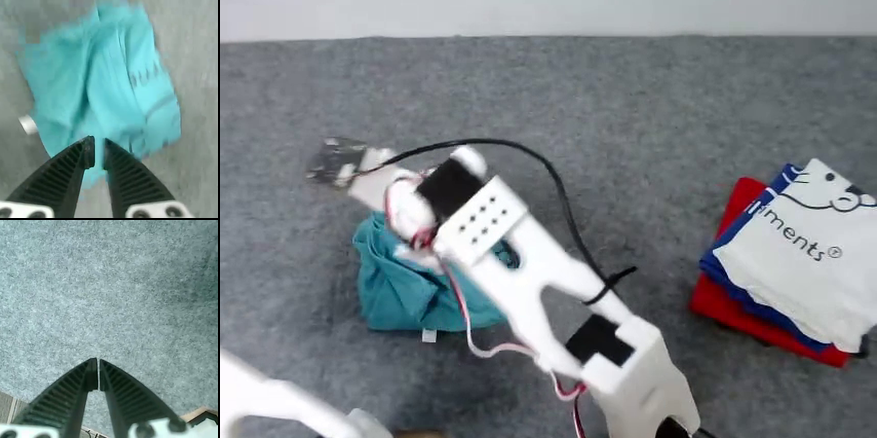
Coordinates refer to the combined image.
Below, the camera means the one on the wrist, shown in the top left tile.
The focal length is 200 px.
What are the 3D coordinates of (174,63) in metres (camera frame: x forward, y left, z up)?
(0.231, -0.074, 0.051)

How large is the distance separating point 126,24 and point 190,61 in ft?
0.278

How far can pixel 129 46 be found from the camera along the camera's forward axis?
0.212 m

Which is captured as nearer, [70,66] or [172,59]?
[70,66]

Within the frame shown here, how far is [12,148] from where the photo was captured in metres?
0.222

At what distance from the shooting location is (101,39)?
206 mm

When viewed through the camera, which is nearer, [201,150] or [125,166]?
[125,166]

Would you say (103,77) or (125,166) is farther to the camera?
(103,77)

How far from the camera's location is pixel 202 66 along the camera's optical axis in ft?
0.772

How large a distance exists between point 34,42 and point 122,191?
0.181m

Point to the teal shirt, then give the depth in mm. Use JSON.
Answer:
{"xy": [96, 77], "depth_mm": 204}

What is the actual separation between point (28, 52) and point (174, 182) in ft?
0.727

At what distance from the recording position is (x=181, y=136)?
0.242 metres

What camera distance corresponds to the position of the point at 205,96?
0.240 m

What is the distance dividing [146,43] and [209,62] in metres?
0.080

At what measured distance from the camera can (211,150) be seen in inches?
9.83

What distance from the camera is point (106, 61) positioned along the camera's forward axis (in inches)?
8.07

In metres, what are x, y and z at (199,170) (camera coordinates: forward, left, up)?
(0.251, -0.111, -0.075)
